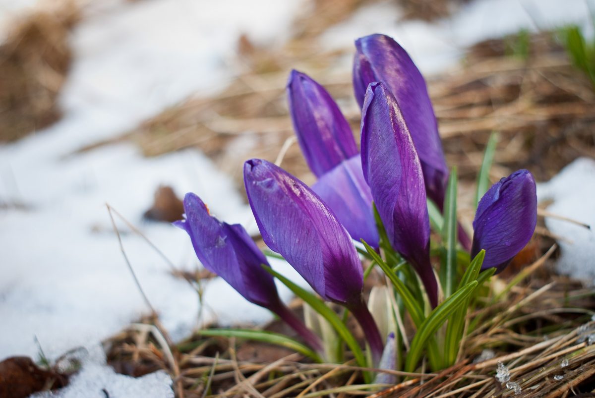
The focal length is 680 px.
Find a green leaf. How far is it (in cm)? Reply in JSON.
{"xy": [449, 236], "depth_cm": 19.6}
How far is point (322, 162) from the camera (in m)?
0.190
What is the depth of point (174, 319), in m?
0.236
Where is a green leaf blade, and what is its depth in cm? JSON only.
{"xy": [436, 323], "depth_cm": 17.1}
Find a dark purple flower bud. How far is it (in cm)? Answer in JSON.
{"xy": [396, 183], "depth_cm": 15.8}
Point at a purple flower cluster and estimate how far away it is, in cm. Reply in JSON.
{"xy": [355, 189], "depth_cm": 17.9}
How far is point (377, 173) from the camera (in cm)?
15.8
